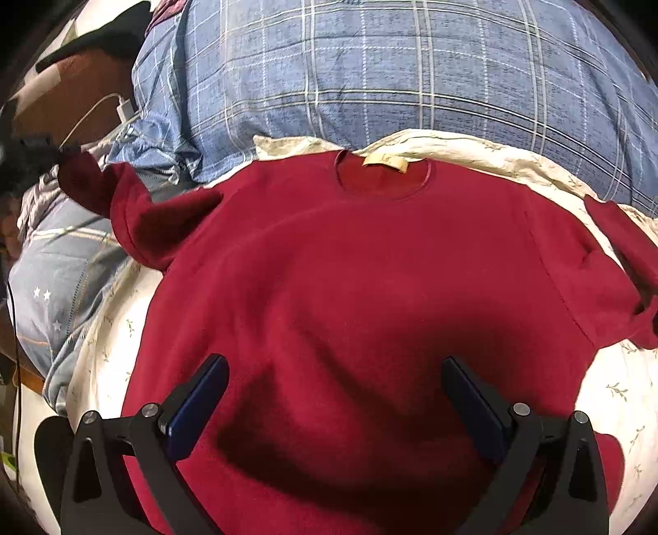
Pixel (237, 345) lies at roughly 14.9cm from the camera.
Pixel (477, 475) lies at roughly 8.3cm from the camera.
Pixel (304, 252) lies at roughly 18.4cm from the camera.
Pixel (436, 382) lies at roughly 11.5cm from the camera.
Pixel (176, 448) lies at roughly 6.0cm from the camera.
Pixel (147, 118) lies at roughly 33.4cm from the camera.
